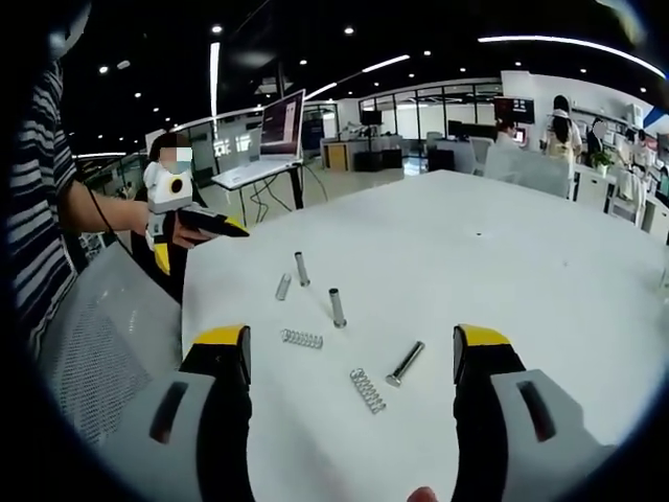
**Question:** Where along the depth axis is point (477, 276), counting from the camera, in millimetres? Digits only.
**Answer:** 344

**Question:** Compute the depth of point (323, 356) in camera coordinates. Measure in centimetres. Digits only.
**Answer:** 23.9

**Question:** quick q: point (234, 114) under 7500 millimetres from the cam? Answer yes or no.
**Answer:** Yes.

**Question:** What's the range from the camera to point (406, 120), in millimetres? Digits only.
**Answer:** 4911

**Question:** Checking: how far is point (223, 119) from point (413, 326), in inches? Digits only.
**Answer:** 242.3

